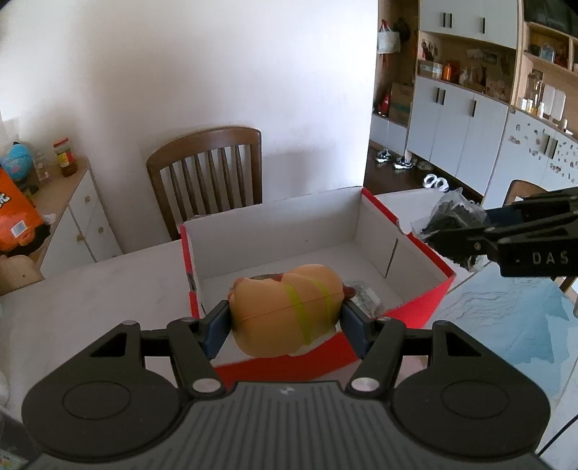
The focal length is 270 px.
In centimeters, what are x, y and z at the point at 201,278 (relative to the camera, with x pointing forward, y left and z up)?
(39.6, 12.9, -5.6)

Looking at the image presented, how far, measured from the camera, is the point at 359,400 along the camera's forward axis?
53 mm

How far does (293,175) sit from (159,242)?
2.305 ft

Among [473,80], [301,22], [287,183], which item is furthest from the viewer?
[473,80]

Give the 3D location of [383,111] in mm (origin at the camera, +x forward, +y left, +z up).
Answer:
(2589, -1070, 1416)

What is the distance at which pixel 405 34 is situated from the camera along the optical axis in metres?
2.092

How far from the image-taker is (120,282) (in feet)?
1.291

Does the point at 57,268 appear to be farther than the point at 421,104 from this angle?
No

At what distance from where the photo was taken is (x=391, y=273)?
384 millimetres

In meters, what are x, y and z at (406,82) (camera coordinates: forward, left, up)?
(2.288, -1.267, 1.663)

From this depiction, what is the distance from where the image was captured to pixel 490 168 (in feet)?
5.390

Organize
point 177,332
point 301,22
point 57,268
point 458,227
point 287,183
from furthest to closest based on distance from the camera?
1. point 287,183
2. point 301,22
3. point 57,268
4. point 458,227
5. point 177,332

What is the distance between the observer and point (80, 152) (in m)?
0.766

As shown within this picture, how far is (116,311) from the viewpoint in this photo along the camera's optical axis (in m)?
0.348

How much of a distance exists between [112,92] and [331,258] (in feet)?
3.040

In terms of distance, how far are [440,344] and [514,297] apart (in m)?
0.468

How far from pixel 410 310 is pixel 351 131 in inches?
46.06

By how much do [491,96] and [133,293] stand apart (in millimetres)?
2442

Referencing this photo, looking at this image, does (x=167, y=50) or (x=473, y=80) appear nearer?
(x=167, y=50)

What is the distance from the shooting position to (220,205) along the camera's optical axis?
1.106 meters

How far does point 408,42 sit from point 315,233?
2985 mm

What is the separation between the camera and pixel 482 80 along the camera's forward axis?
158.2 cm

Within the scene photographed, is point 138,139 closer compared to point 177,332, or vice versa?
point 177,332
